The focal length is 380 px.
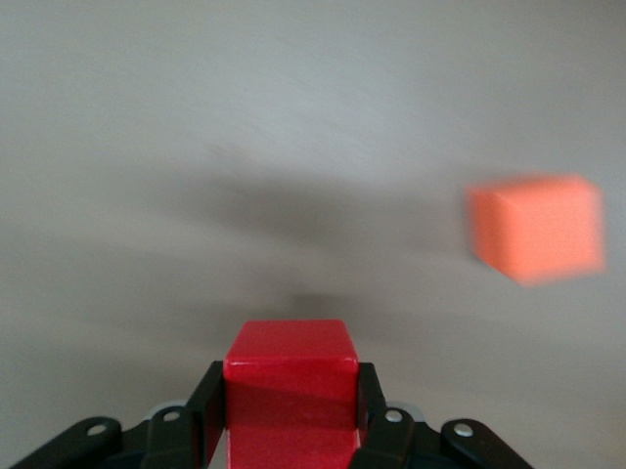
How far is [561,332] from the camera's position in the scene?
0.900 ft

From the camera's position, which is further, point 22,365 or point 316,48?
point 22,365

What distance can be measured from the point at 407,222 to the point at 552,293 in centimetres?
11.9

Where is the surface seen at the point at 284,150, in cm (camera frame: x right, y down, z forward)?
(-2.0, -5.6, 24.0)

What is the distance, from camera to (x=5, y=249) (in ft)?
0.82

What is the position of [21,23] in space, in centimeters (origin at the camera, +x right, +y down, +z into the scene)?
(-17.1, -12.5, 22.0)

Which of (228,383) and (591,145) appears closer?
(228,383)

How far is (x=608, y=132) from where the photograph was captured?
0.24 metres

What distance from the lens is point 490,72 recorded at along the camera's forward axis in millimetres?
231

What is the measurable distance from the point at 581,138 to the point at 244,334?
9.49 inches

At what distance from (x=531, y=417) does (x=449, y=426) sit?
0.784ft

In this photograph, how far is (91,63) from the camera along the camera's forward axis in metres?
0.23

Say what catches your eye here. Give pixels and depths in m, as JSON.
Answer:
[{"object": "orange cube", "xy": [536, 227], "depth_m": 0.212}]

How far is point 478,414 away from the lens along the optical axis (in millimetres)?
290

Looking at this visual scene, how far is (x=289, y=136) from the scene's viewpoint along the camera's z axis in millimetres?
238

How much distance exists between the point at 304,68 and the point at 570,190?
171mm

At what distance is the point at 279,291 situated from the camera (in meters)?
0.26

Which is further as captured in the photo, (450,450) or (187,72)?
(187,72)
